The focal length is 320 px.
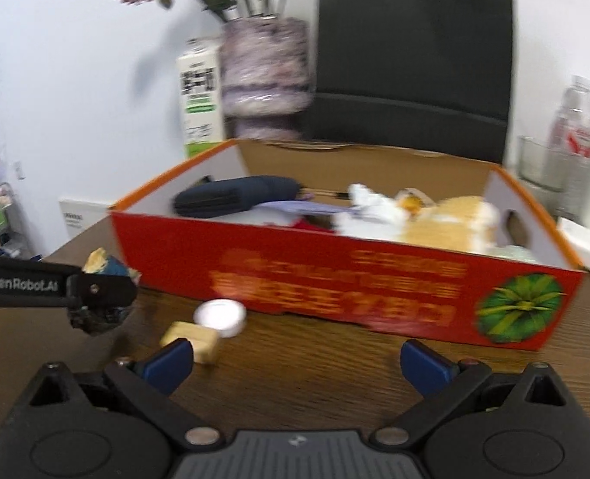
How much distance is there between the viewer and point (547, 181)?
31.6cm

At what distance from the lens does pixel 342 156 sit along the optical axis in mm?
374

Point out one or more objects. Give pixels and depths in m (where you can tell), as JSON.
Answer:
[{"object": "wood block", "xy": [194, 338]}, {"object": "white cap", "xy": [220, 317], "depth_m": 0.201}]

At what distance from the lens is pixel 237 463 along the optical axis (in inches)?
1.77

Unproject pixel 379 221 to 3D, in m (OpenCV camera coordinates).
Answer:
(0.061, -0.013, 0.228)

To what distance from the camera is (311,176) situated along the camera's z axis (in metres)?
0.40

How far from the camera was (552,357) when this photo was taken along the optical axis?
16.3 cm

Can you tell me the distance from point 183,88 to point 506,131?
47.0 cm

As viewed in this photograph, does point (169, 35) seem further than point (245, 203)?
Yes

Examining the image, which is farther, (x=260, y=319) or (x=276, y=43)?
(x=276, y=43)

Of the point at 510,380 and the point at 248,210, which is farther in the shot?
the point at 248,210

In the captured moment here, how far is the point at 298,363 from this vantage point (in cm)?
18.0

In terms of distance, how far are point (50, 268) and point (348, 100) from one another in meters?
0.37

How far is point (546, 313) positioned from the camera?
0.500 ft

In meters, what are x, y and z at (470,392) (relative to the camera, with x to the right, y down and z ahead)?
(0.045, 0.038, 0.066)

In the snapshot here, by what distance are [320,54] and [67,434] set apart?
0.43m

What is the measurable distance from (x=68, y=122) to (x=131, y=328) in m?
0.91

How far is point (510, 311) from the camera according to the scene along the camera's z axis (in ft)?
0.52
